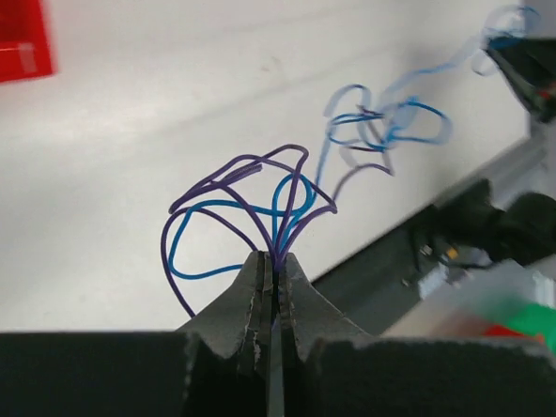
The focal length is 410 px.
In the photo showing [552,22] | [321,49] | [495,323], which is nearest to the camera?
[321,49]

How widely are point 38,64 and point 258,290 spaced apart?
0.790 ft

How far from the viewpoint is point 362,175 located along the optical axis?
0.485 metres

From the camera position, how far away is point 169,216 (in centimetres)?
35.6

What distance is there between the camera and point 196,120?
36.0cm

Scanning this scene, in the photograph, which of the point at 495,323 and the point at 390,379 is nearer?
the point at 390,379

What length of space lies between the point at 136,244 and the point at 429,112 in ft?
1.347

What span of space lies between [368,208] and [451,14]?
287 mm

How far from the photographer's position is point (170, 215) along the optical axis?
14.07 inches

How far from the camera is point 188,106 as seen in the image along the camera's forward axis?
354 millimetres

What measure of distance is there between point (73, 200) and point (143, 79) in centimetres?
11.1

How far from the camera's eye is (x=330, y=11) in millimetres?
424

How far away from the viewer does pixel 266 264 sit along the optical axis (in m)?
0.124

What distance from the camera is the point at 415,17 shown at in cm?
49.7

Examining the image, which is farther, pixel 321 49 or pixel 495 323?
pixel 495 323

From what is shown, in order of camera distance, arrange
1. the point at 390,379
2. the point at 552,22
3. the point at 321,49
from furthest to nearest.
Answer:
the point at 552,22 → the point at 321,49 → the point at 390,379

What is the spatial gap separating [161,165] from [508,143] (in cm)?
59.2

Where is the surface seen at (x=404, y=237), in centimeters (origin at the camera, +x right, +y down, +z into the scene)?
(17.2, 4.0, 55.2)

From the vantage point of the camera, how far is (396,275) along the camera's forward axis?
1.817 feet

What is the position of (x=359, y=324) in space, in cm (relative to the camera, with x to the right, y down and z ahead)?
(10.5, 15.1, 52.3)

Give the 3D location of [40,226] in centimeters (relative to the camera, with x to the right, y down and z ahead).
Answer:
(-17.9, 1.4, 30.4)

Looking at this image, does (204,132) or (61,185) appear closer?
(61,185)

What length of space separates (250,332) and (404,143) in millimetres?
488
